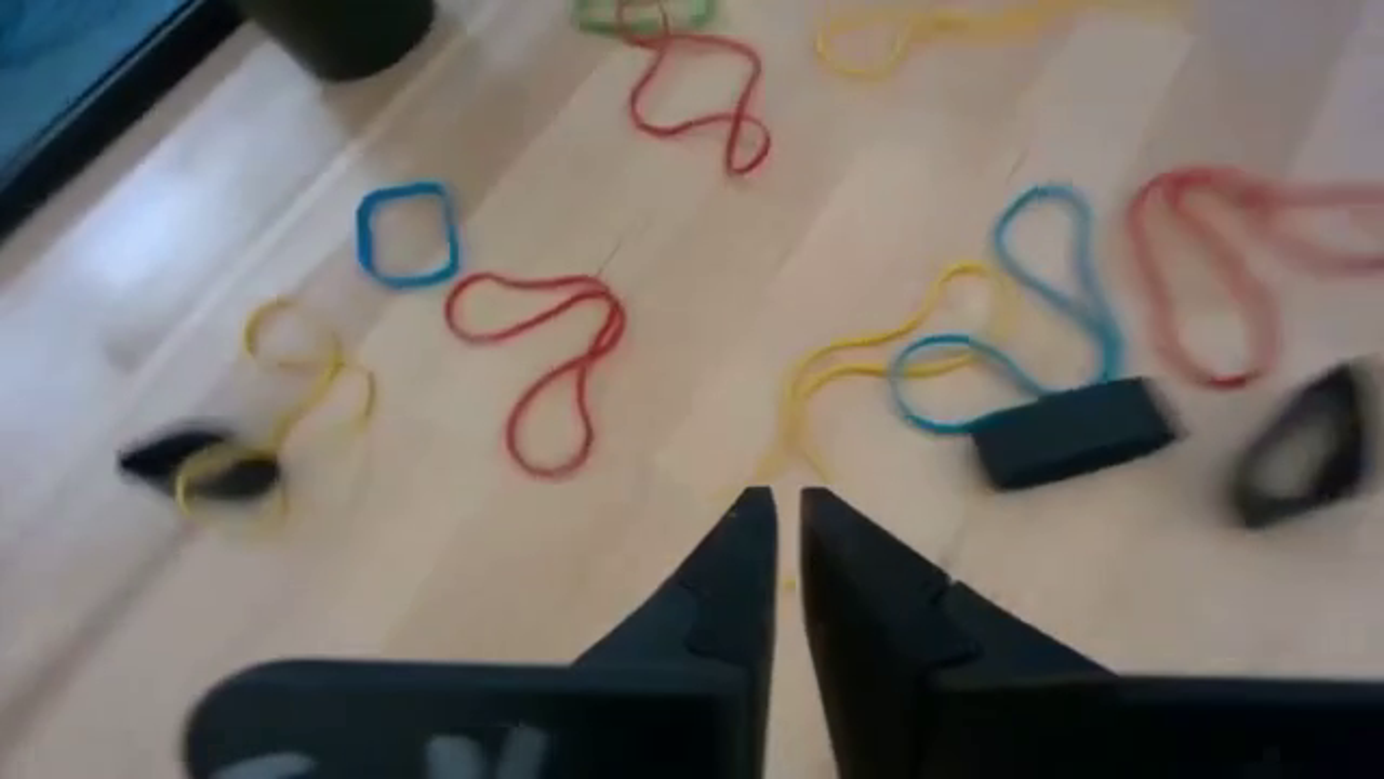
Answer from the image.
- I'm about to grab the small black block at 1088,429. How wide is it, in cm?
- approx. 2.5 centimetres
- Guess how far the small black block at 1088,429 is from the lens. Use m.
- approx. 0.208 metres
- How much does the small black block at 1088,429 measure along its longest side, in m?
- approx. 0.055 metres
